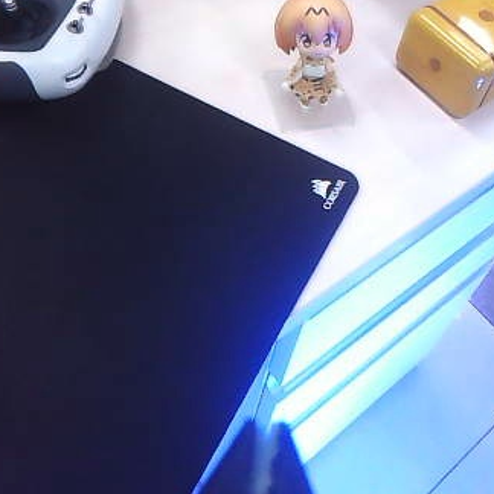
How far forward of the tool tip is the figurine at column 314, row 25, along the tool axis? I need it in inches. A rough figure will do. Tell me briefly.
That'd be 15 inches.

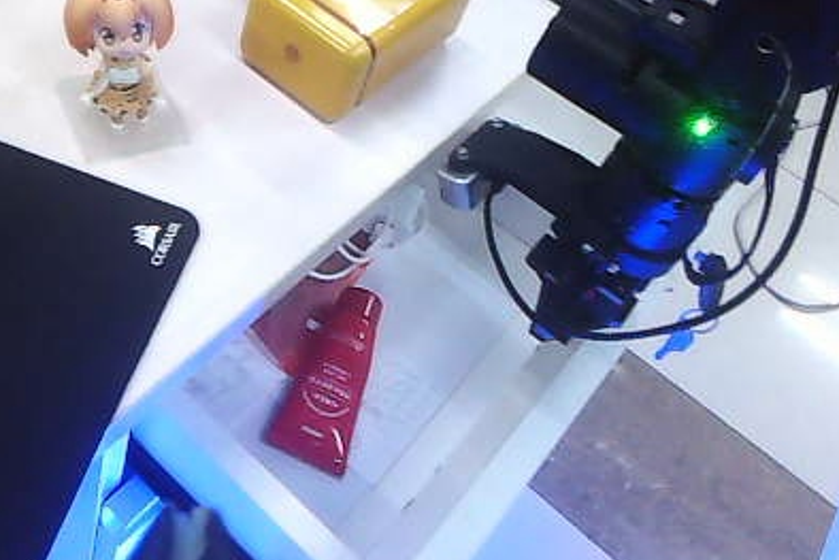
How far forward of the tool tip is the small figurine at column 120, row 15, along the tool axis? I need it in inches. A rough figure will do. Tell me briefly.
That'd be 15 inches.

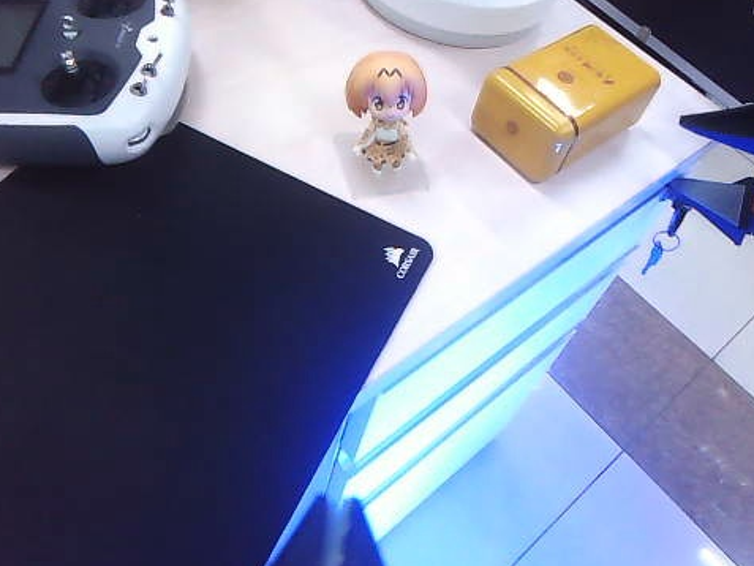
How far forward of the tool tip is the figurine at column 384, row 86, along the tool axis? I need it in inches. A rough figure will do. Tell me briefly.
That'd be 15 inches.

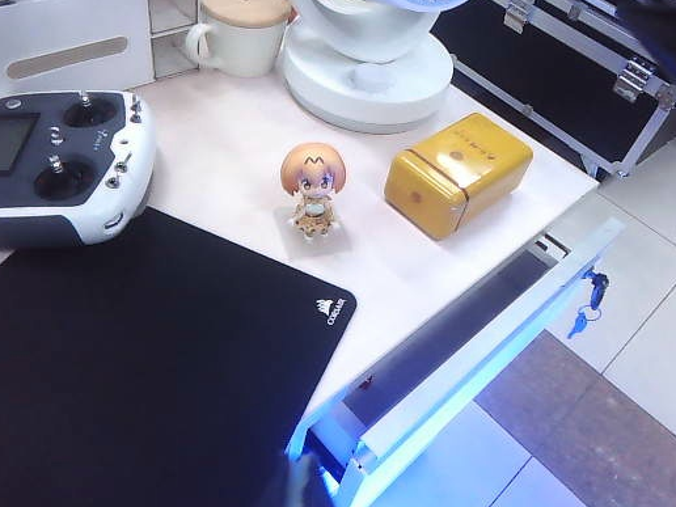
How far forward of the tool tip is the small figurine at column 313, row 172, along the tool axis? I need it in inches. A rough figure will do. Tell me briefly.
That'd be 15 inches.

